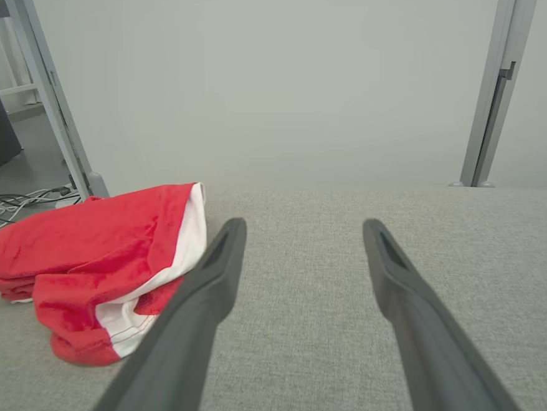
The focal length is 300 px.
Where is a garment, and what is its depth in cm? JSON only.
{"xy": [96, 257], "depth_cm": 26.1}
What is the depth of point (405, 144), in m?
0.68
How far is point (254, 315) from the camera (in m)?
0.23
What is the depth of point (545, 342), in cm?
20.2
